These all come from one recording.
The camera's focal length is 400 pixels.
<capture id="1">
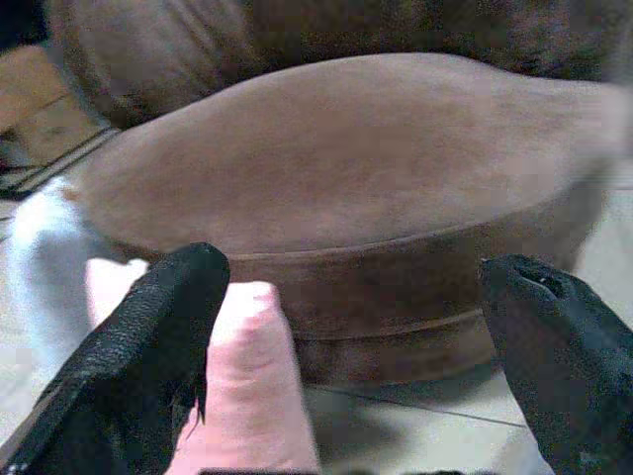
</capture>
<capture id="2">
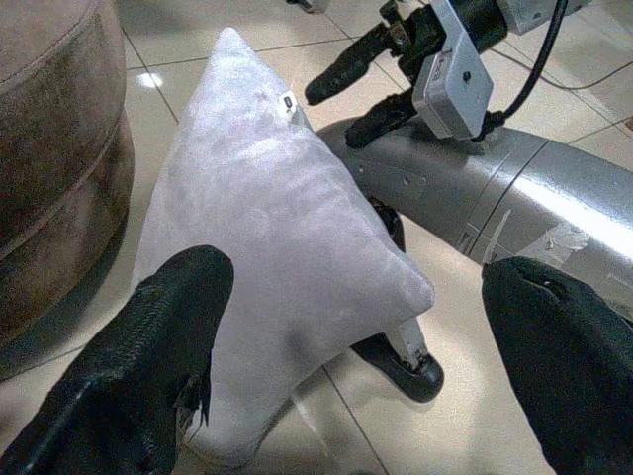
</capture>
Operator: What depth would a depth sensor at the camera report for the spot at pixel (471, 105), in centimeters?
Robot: Approximately 21.5 centimeters.
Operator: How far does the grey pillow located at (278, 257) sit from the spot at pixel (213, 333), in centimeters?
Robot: Approximately 16.7 centimeters.
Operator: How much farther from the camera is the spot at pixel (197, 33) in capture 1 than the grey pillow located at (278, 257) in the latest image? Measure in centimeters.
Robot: 47.2 centimeters.
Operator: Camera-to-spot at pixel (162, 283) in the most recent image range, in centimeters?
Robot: Approximately 7.8 centimeters.
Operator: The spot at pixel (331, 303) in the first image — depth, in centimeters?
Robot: Approximately 41.9 centimeters.
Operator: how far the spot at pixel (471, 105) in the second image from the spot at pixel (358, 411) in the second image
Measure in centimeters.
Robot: Approximately 48.0 centimeters.
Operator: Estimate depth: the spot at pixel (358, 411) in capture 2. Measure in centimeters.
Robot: Approximately 57.4 centimeters.
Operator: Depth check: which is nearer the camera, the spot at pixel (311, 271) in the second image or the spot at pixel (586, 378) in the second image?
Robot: The spot at pixel (586, 378) in the second image.
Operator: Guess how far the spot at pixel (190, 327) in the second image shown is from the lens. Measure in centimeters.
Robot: Approximately 7.6 centimeters.
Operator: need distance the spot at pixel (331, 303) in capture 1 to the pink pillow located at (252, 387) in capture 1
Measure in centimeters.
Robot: Approximately 11.3 centimeters.
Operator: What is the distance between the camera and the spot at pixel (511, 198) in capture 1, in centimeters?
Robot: Approximately 37.3 centimeters.
